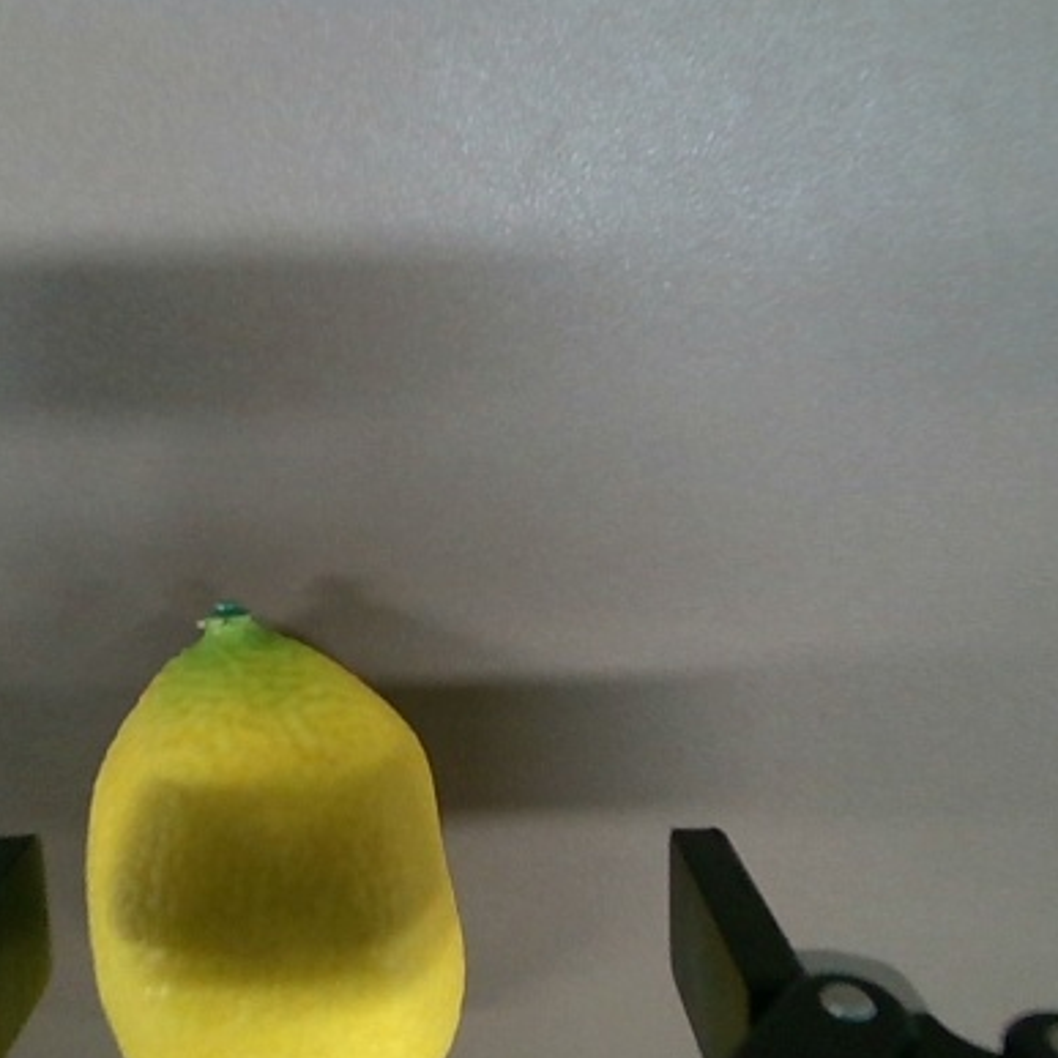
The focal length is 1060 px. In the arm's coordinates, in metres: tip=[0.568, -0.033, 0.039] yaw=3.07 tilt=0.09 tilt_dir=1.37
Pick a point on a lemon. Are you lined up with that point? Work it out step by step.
Lemon: pixel (274, 881)
Going straight down, the gripper lands at: (360, 846)
Error right in the image ≈ -0.012 m
Error up in the image ≈ 0.000 m
Image right, in the arm's axes = (cos(yaw), sin(yaw)) = (cos(3.07), sin(3.07)) = (-0.997, 0.072)
Image up, in the arm's axes = (-sin(yaw), cos(yaw)) = (-0.072, -0.997)
Move = error right * image right + error up * image up = -0.012 * (-0.997, 0.072) + 0.000 * (-0.072, -0.997) = (0.012, -0.001) m
Goal = tip + move = (0.568, -0.033) + (0.012, -0.001) = (0.580, -0.034) m
Length of the move = sqrt(0.012^2 + (-0.001)^2) = 0.012 m
Lined up (within 0.02 m)? 0.012 < 0.02, so yes
